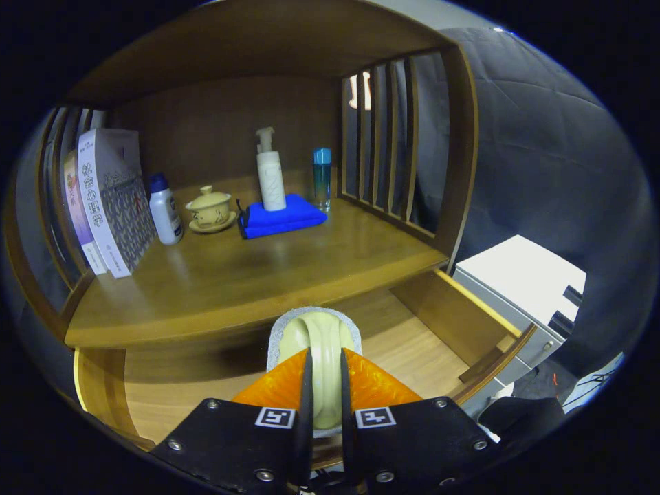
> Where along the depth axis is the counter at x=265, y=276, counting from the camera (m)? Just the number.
0.24
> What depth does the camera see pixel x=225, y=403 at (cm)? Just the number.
6
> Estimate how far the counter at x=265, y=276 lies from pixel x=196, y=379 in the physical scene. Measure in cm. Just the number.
19
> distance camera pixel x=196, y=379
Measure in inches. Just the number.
8
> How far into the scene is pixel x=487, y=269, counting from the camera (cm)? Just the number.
45
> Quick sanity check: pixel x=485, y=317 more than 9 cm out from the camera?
Yes.
